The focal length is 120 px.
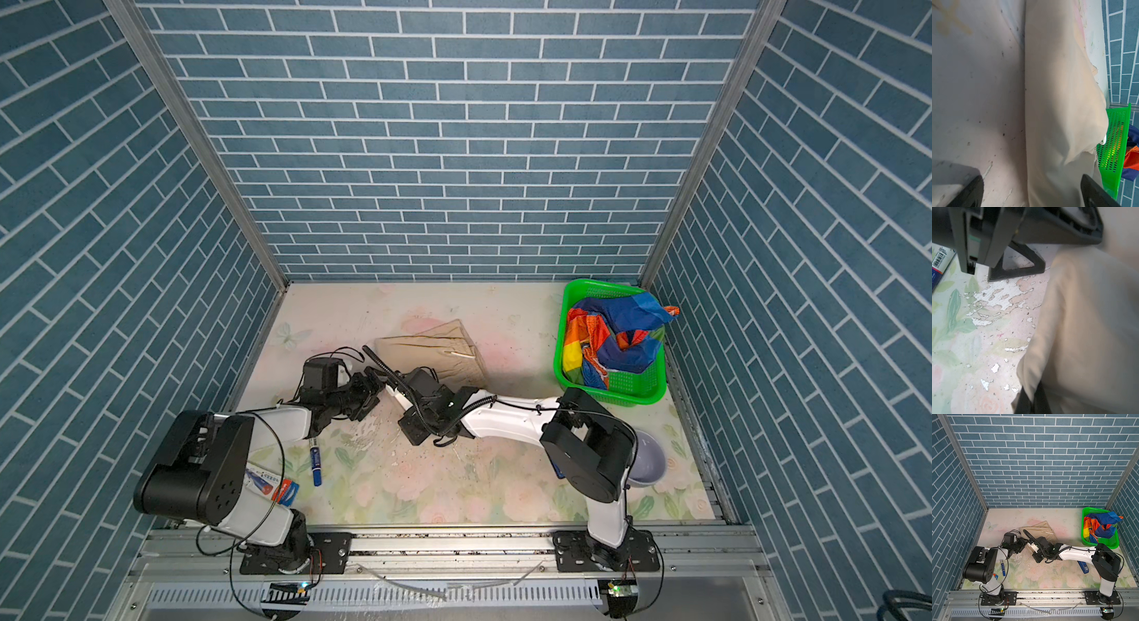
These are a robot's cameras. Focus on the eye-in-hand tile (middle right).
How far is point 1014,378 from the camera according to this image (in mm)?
150

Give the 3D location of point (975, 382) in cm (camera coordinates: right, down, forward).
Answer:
(-8.5, 9.4, 15.6)

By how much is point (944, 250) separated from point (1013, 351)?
190mm

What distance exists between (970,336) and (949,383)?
0.226 feet

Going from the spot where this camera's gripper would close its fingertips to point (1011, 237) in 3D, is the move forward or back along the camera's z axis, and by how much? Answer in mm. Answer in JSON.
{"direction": "back", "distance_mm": 24}

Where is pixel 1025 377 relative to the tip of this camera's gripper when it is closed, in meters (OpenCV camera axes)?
(-0.002, -0.008, -0.010)

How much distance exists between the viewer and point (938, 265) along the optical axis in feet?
0.604

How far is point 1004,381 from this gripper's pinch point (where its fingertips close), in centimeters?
7.7

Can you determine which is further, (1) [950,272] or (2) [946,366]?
(1) [950,272]

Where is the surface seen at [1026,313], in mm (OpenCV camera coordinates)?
(-13, 5, 165)

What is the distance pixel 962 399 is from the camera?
0.505 feet

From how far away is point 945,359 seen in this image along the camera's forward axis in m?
0.169

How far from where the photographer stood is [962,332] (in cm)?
17.3

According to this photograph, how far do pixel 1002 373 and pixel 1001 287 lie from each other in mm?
116

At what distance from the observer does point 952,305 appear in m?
0.184

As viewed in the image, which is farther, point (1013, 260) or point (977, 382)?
point (1013, 260)

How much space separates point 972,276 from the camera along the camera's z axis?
18.9 centimetres

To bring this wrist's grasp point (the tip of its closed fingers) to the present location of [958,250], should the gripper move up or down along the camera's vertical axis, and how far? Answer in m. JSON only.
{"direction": "up", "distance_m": 0.091}

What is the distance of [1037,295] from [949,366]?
0.539 ft

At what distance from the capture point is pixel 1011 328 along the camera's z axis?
0.164m

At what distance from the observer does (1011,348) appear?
158 mm

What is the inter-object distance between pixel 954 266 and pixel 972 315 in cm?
9.4

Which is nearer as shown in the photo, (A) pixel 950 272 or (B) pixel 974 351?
(B) pixel 974 351

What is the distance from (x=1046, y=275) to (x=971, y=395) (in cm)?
19.0

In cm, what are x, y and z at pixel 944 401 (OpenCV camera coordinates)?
(-13.0, 12.2, 15.6)
